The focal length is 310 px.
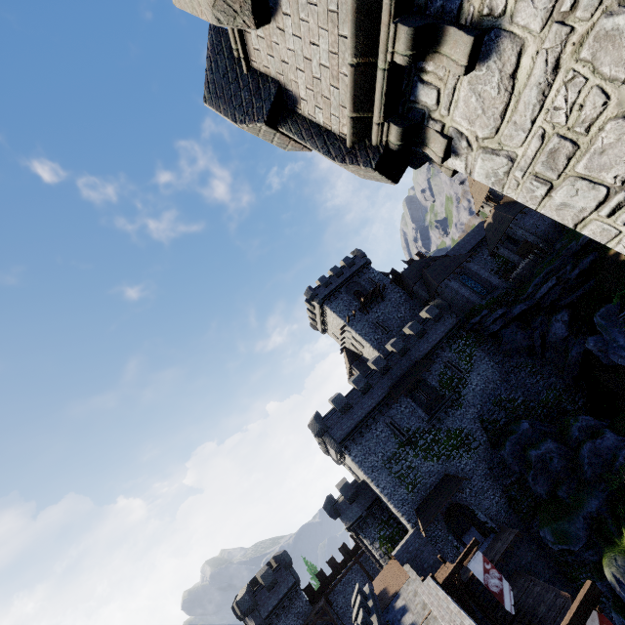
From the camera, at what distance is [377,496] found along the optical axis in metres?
32.2

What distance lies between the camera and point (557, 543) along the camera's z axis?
22734mm

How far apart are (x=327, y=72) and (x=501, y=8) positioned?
203cm

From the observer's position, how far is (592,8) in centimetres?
230

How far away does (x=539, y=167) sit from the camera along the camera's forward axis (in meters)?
3.22

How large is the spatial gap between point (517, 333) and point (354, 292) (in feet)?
68.4

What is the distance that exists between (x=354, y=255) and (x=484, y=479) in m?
32.7

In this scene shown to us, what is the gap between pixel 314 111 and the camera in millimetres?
4672

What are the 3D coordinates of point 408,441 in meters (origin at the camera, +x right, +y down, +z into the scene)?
(9.38, 12.62, 30.47)

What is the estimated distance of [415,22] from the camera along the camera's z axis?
3039 millimetres

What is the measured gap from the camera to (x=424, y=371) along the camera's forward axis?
1326 inches

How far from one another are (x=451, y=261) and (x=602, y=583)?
31.7 m

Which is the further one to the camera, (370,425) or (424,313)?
(424,313)

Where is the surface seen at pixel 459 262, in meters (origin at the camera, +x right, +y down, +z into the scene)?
(18.67, -6.39, 39.69)

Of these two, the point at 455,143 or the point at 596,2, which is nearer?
the point at 596,2

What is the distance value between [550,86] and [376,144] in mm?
1965

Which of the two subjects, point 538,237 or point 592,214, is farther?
point 538,237

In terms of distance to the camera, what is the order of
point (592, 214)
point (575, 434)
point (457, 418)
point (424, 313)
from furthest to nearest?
point (424, 313) > point (457, 418) > point (575, 434) > point (592, 214)

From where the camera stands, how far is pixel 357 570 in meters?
37.6

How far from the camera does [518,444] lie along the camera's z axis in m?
27.4

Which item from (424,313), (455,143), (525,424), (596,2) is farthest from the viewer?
(424,313)

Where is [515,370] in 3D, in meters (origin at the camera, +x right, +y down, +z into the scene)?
(21.16, 6.07, 32.62)

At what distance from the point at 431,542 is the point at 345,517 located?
9.49 meters
